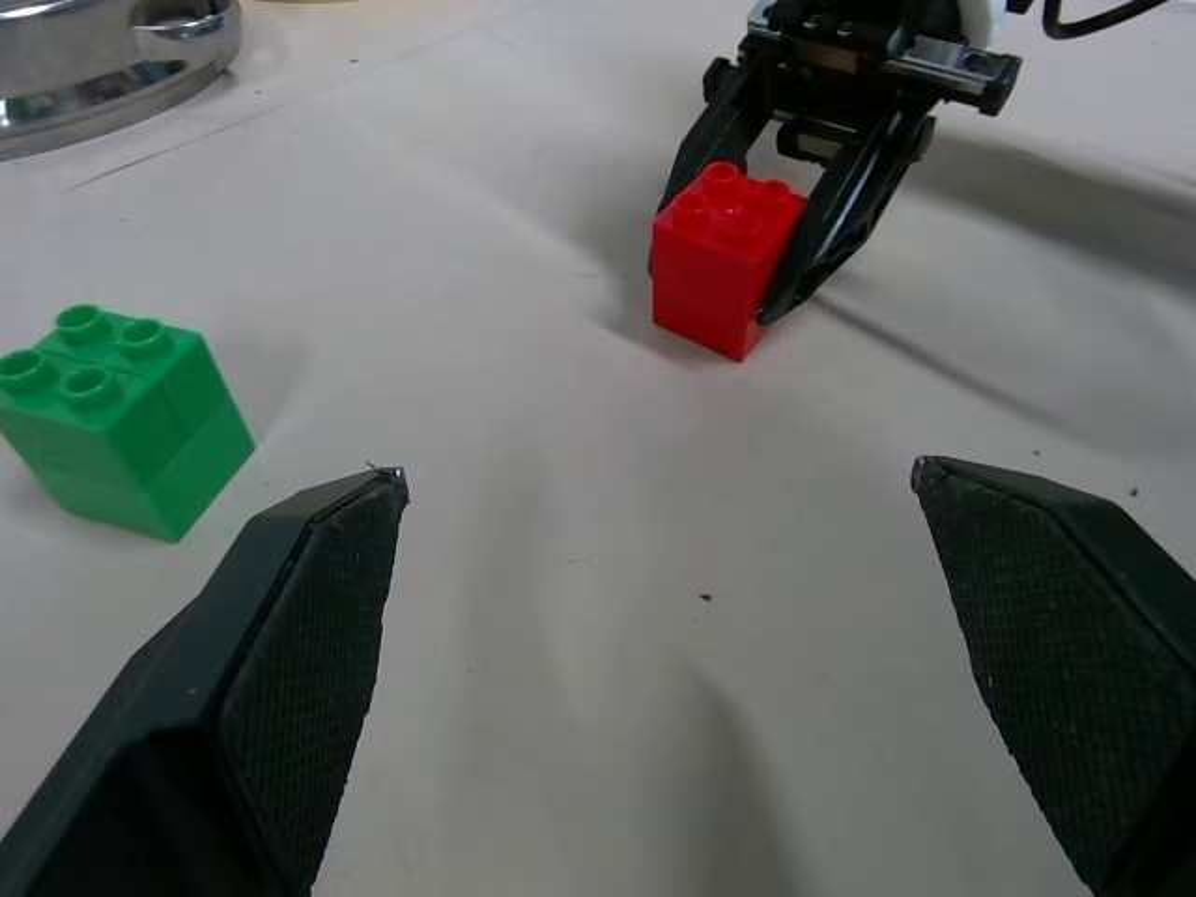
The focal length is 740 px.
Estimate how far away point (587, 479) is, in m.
0.188
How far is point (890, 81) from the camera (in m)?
0.198
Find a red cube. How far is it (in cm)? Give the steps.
Position in the image: (727, 255)
Opposite edges: (686, 337), (743, 172)
Span in the image = √((743 − 686)² + (337 − 172)²) = 175 px
Real span ≈ 4.8 cm
Depth = focal length × real span ÷ span in the image = 740 × 4.8 ÷ 175 = 20.3 cm
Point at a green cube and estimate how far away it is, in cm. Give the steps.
Position in the image: (122, 421)
Opposite edges: (54, 323), (201, 514)
Span in the image = √((201 − 54)² + (514 − 323)²) = 241 px
Real span ≈ 5.1 cm
Depth = focal length × real span ÷ span in the image = 740 × 5.1 ÷ 241 = 15.7 cm
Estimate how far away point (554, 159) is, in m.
0.299
